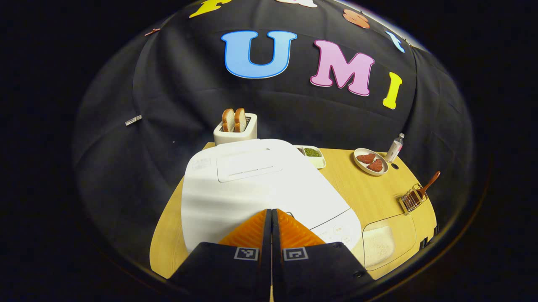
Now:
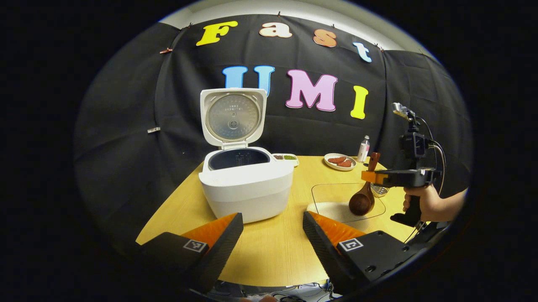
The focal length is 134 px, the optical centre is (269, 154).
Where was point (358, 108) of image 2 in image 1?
[391, 96]
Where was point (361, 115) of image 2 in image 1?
[392, 105]
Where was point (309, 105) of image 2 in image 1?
[340, 86]
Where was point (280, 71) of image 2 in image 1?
[305, 40]
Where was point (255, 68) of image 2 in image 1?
[269, 34]
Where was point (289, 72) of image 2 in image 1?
[317, 42]
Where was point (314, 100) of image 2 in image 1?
[346, 80]
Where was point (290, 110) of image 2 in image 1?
[315, 88]
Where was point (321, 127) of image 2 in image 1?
[351, 114]
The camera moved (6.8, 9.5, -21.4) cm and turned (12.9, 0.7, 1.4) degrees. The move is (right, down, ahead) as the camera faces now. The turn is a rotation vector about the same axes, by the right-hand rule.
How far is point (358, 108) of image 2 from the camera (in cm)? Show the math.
Same point in image 1: (391, 96)
Lens distortion: too large to triangulate
Estimated depth ≈ 79.2 cm
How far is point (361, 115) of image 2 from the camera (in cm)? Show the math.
Same point in image 1: (392, 105)
Lens distortion: too large to triangulate
Estimated depth ≈ 81.8 cm
